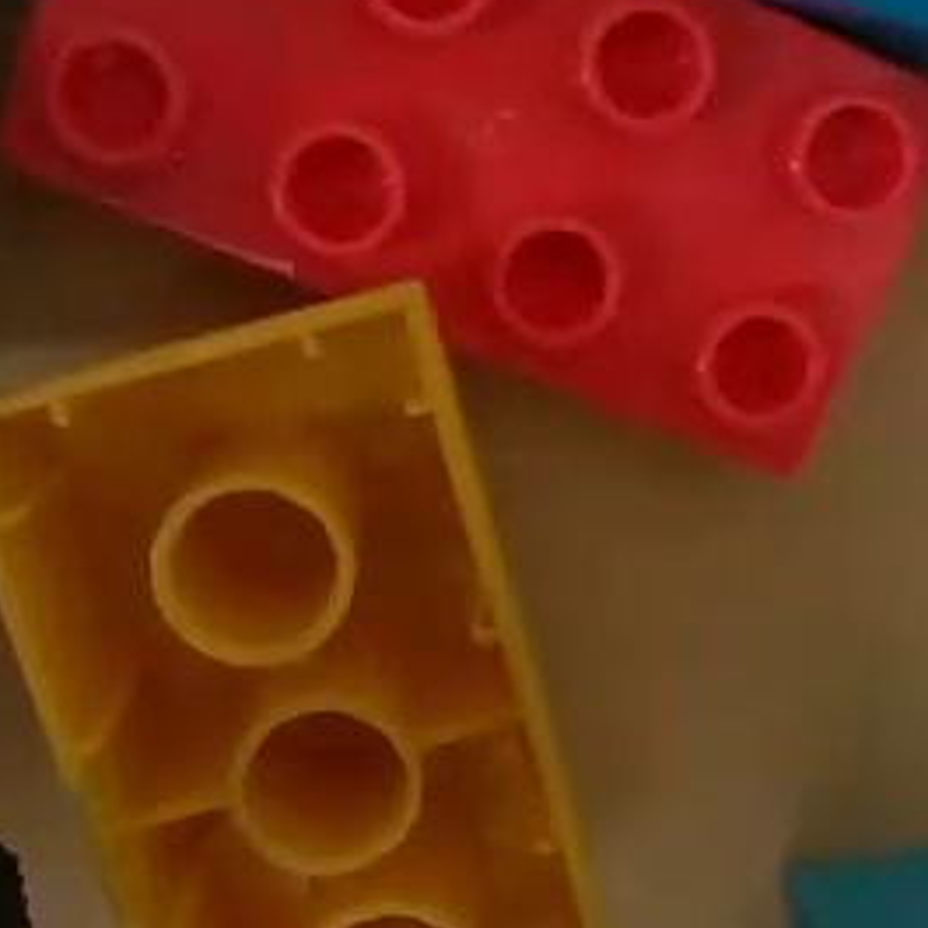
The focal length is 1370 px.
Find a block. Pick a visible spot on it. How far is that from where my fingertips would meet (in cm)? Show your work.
Where the fingertips would meet: pixel (586, 908), depth ≈ 9.5 cm
Block: pixel (236, 537), depth ≈ 9.6 cm
Forward = object depth − fingertip depth = 9.6 − 9.5 = 0.1 cm
Right of the fingertips ≈ -2.5 cm
Down from the fingertips ≈ -2.6 cm
Straight-line distance = √(forward² + right² + down²) = √(0.1² + (-2.5)² + (-2.6)²) = 3.6 cm
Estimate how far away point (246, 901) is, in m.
0.103
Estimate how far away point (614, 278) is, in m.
0.098
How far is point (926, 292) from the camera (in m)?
0.118
